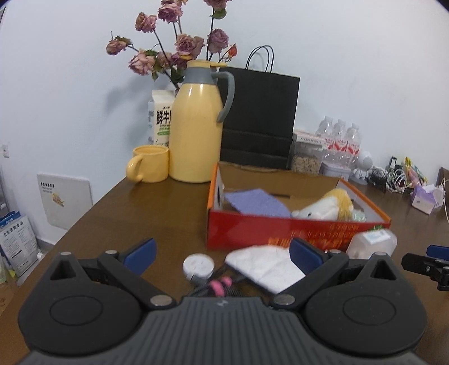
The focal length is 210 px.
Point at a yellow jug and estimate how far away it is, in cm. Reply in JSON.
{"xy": [198, 113], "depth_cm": 47.1}
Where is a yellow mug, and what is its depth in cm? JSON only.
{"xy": [148, 165], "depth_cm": 49.1}
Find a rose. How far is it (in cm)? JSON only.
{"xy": [145, 23], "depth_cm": 42.4}
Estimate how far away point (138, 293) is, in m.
0.06
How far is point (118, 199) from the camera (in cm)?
41.3
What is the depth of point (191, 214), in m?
0.39
